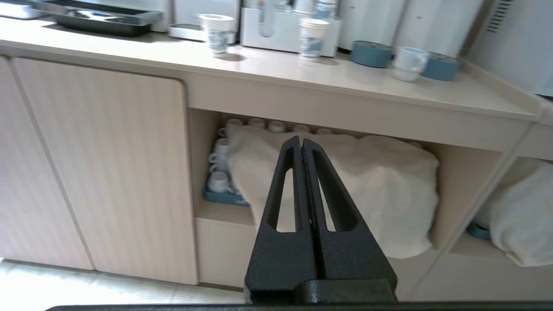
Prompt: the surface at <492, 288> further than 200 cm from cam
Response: Nope

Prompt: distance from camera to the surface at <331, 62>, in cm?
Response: 80.3 cm, roughly.

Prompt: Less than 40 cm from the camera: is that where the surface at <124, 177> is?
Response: Nope

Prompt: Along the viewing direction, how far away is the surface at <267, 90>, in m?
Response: The camera is 0.648 m from the surface at <267, 90>.

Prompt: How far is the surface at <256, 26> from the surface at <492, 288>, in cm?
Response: Roughly 119.4 cm in a straight line.

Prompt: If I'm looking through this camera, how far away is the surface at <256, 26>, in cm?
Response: Somewhere near 79.6 cm.

